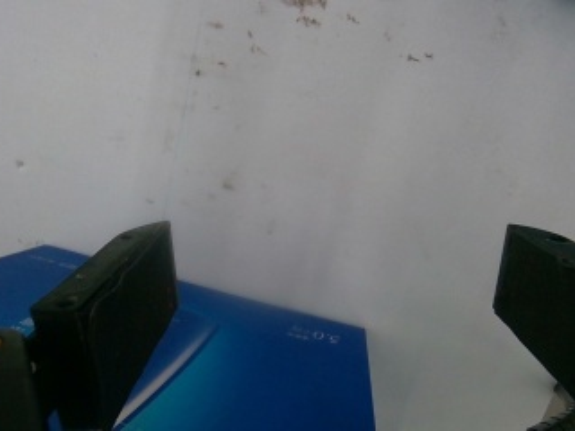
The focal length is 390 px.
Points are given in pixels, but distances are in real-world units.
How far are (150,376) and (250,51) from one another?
0.197 m

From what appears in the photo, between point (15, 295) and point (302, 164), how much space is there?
0.606ft

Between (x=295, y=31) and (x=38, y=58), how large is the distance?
0.582 ft

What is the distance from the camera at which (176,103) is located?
0.262 m

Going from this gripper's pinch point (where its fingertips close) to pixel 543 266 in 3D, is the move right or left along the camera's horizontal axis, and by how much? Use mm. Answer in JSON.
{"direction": "right", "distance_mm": 40}

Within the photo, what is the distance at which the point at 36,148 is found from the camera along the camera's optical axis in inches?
11.07

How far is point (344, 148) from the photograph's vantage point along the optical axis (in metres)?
0.253

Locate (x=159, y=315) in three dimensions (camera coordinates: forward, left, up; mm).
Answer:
(88, 29, -22)

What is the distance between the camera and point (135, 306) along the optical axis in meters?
0.076

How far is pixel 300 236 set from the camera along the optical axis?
267 mm

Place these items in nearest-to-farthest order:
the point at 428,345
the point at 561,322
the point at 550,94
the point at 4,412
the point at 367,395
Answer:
the point at 4,412
the point at 561,322
the point at 367,395
the point at 550,94
the point at 428,345

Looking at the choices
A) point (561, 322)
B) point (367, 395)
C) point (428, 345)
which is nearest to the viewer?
point (561, 322)

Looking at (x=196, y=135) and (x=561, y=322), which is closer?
(x=561, y=322)

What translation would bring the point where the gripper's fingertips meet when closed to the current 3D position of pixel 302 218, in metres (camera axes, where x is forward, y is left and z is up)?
(0.151, 0.002, 0.006)

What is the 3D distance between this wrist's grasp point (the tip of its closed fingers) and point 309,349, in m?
0.139

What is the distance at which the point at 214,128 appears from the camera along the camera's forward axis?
0.261 m

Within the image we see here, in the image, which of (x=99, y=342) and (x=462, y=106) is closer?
(x=99, y=342)

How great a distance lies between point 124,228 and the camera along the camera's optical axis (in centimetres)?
28.3

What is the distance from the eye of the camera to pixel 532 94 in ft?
0.764

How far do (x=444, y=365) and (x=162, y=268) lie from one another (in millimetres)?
246

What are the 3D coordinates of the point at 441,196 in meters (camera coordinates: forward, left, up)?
(0.250, -0.100, 0.012)

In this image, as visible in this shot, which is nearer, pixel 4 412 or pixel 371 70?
pixel 4 412

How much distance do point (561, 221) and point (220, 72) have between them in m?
0.240

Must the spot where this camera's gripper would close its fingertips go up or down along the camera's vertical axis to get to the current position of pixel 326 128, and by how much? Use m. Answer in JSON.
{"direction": "up", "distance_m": 0.064}

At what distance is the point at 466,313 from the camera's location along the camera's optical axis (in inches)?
10.31

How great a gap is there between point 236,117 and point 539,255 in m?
0.212

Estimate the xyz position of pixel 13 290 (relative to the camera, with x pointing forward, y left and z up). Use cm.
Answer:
(22.6, 15.7, -4.3)
